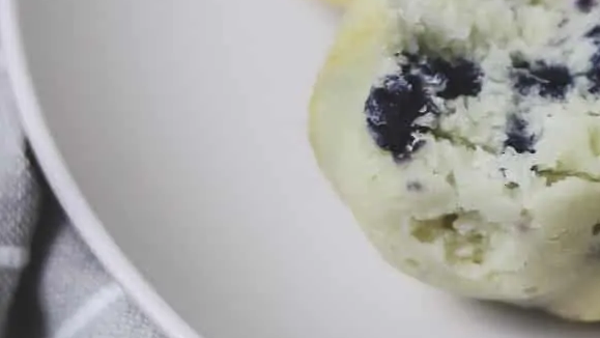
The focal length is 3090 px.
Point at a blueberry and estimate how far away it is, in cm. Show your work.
Location: (417, 100)
Edge pixels: (374, 139), (463, 57)
Size in pixels = sqrt((463 - 374)**2 + (139 - 57)**2) = 121 px
Actual size ~ 1.4 cm
Depth = focal length * actual size / size in pixels = 3090 * 1.4 / 121 = 35.8 cm
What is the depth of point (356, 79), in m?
0.35
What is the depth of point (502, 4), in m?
0.37
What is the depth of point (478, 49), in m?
0.36
